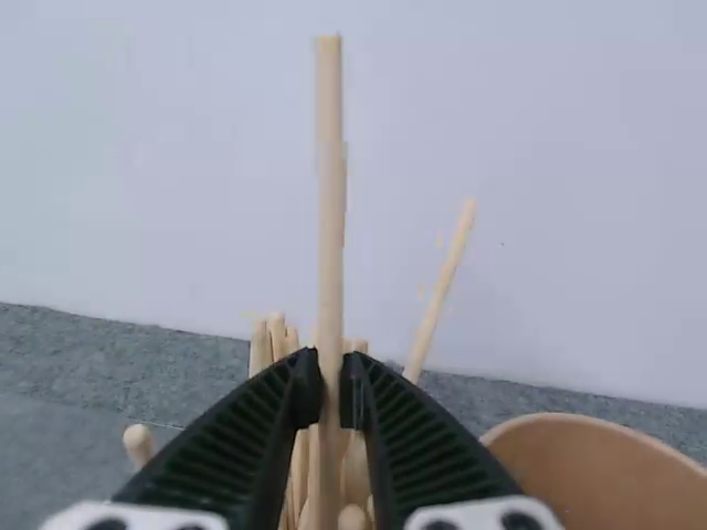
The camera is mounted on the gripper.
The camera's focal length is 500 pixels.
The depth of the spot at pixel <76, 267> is 44.4 centimeters.
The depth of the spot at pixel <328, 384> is 12.7 centimeters.
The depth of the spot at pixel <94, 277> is 44.8 centimeters.
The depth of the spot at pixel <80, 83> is 35.7 centimeters.
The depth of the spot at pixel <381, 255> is 41.2 centimeters.
